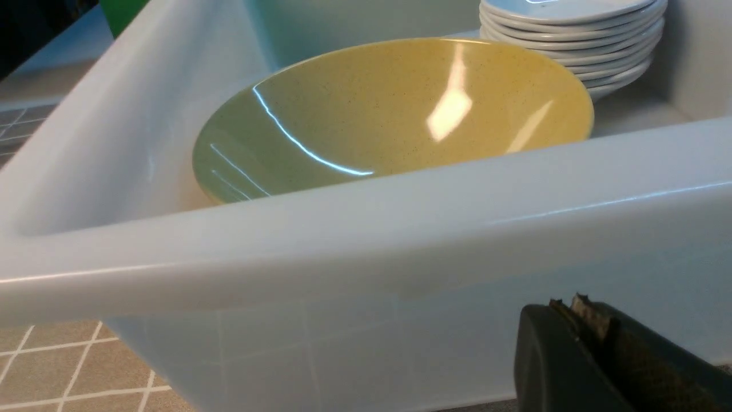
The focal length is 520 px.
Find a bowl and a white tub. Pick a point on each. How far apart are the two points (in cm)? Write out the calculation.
Bowl: at (400, 106), depth ≈ 37.8 cm
White tub: at (329, 298), depth ≈ 13.5 cm
Gap in the image plane ≈ 10.6 cm
Depth gap = 37.8 − 13.5 = 24.3 cm
Distance = √(gap in the image plane² + depth gap²) = √(10.6² + 24.3²) = 26.5 cm
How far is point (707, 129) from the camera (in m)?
0.14
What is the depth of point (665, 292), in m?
0.18
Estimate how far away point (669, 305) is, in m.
0.19
